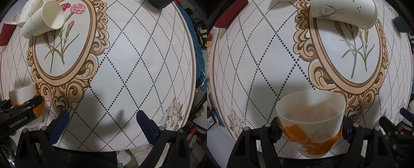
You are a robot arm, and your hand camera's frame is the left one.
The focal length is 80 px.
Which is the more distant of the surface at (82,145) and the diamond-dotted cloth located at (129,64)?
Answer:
The surface at (82,145)
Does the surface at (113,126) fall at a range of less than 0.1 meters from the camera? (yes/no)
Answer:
No
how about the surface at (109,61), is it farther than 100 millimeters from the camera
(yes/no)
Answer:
Yes
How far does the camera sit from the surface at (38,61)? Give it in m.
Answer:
Roughly 0.134 meters
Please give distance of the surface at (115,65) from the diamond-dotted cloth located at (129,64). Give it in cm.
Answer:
Roughly 2.6 centimeters
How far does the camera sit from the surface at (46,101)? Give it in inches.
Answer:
Roughly 5.8 inches
